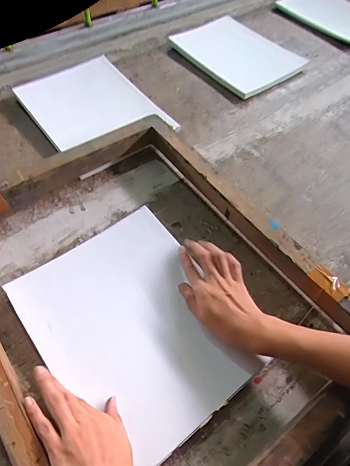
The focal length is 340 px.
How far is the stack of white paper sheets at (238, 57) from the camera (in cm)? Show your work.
Edges: (169, 36), (308, 61)
Physical size ~ 33.8 cm
Size in the image = sqrt((308 - 169)**2 + (61 - 36)**2) = 141 px
Distance = focal length * physical size / size in the image = 340 * 33.8 / 141 = 81.5 cm
